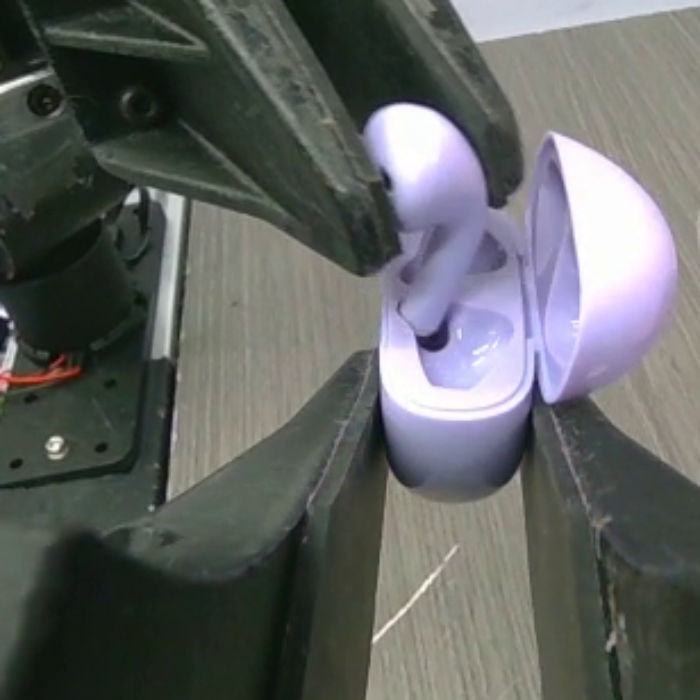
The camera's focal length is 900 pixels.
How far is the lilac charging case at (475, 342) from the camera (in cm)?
11.8
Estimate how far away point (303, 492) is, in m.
0.09
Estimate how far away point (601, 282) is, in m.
0.11
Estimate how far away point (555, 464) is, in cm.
9.5
